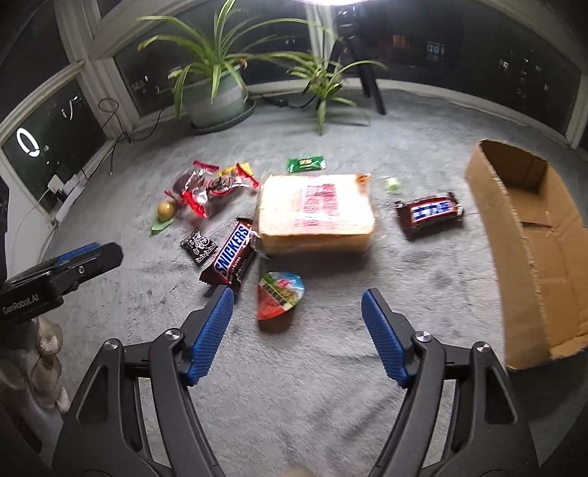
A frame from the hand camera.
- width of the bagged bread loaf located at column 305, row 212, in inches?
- 4.0 inches
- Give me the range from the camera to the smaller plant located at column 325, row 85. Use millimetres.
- 314 millimetres
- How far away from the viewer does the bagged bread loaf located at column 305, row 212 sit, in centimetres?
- 19.6 centimetres
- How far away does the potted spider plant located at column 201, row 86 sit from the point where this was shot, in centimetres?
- 32.0 centimetres
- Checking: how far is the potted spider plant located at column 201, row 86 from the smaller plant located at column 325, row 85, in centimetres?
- 22.0 centimetres
